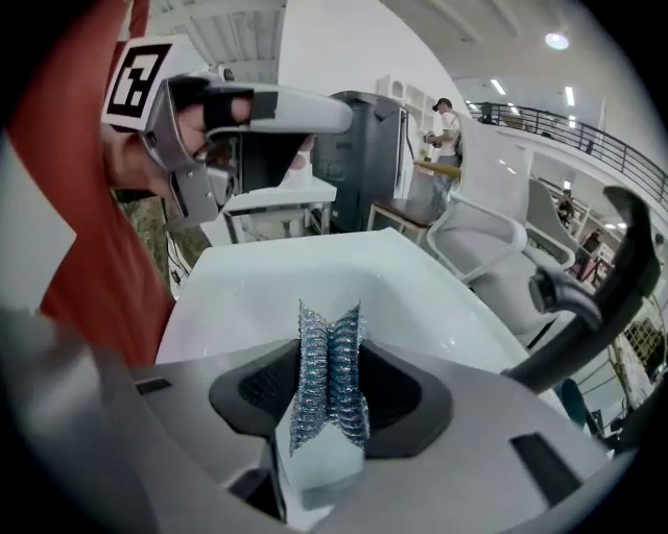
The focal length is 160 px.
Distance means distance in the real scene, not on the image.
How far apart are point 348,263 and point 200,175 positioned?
0.714 ft

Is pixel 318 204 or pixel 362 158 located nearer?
pixel 318 204

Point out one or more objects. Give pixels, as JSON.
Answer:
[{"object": "silvery wire-mesh scrubber", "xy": [329, 402]}]

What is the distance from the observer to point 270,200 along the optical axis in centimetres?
56.3

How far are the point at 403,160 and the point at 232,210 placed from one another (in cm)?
106.8

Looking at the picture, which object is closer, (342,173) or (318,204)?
(318,204)

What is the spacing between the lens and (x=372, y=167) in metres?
0.850

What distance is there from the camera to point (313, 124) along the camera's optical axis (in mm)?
78

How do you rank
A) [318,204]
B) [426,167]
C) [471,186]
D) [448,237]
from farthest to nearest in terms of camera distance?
1. [426,167]
2. [318,204]
3. [448,237]
4. [471,186]

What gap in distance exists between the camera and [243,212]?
0.565m

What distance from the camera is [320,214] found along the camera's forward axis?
0.708 metres

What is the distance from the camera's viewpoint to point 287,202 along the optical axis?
1.922ft

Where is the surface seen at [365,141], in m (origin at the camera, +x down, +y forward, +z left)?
(-0.705, 0.756, -0.183)

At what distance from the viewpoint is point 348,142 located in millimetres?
801

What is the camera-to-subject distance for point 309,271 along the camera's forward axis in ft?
0.794

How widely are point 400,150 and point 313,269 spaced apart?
42.50 inches

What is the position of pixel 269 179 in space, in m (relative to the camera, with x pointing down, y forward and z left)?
(-0.081, 0.134, 0.061)

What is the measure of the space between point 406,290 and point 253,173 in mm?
232
